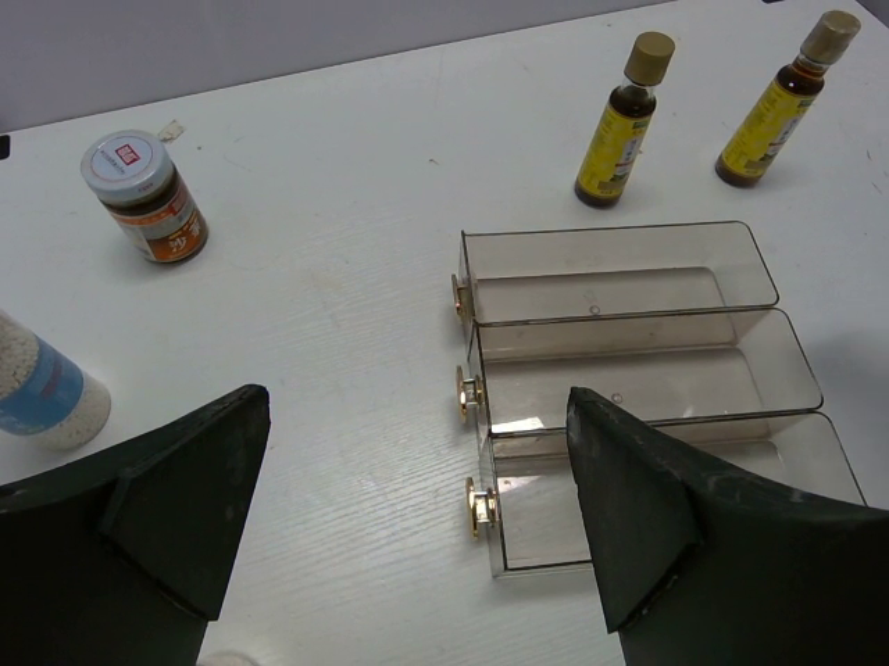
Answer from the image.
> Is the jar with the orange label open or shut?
The jar is shut with a lid.
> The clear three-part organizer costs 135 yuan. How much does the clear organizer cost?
135 yuan
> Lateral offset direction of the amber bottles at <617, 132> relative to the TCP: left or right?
right
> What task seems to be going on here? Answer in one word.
Organizing
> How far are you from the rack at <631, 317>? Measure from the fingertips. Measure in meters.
0.280
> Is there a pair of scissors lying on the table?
No, there isn't.
